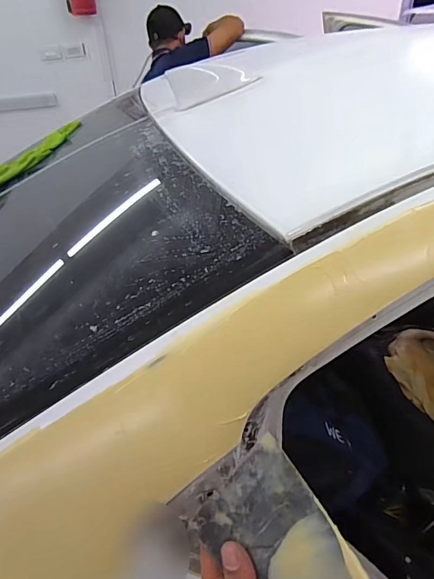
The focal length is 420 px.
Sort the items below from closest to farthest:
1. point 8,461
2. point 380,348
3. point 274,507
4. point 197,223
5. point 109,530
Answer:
1. point 274,507
2. point 8,461
3. point 109,530
4. point 197,223
5. point 380,348

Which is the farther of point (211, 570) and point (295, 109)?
point (295, 109)

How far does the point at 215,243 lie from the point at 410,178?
23.2 centimetres

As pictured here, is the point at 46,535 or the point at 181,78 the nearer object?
the point at 46,535

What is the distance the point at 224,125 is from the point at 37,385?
1.654ft

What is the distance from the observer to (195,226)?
1.721ft

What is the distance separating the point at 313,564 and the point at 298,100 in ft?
2.228

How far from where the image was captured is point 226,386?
1.340 ft

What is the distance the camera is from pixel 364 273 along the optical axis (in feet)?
1.402

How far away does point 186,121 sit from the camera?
0.761 metres

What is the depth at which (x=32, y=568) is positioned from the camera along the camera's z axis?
1.341 feet

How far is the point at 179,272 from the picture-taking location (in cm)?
47.5

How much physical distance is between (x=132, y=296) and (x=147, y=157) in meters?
0.336

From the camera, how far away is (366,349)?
3.648 ft

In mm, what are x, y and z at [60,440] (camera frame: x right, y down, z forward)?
(-154, 149, 399)

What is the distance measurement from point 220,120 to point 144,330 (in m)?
0.438

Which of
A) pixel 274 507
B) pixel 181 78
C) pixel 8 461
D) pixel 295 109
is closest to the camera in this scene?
pixel 274 507

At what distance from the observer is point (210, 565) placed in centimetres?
28.7

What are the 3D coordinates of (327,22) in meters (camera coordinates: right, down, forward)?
(0.593, -1.432, 2.346)

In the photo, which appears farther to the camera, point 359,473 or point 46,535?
point 359,473

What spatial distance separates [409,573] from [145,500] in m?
0.768

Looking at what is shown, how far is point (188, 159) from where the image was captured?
66.0cm

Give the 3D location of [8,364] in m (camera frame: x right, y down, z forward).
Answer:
(-0.237, 0.086, 0.466)
